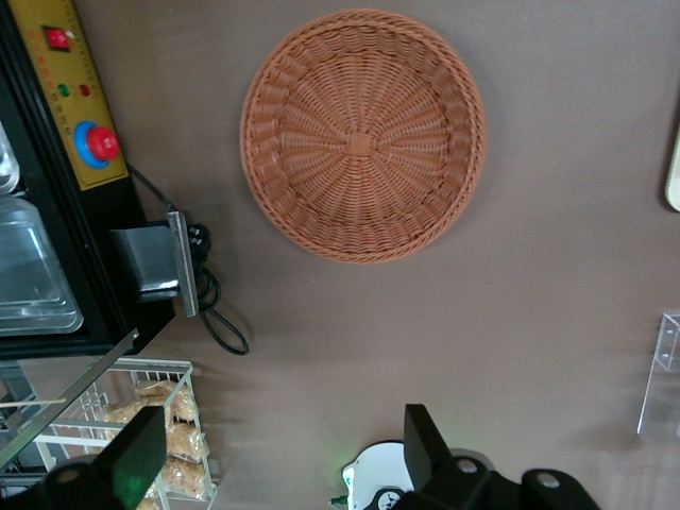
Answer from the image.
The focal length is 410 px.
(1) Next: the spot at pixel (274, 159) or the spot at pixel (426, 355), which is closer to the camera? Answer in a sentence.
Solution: The spot at pixel (274, 159) is closer.
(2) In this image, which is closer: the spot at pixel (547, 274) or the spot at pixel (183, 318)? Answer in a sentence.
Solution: The spot at pixel (547, 274) is closer to the camera.
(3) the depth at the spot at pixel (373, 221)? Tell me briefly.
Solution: Estimated at 0.561 m.
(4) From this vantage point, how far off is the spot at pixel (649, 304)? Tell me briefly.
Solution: Maybe 0.577 m.
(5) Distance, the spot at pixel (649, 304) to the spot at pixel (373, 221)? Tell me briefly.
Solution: Roughly 0.408 m.
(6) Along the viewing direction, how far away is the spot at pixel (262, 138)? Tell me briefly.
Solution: About 0.519 m from the camera.
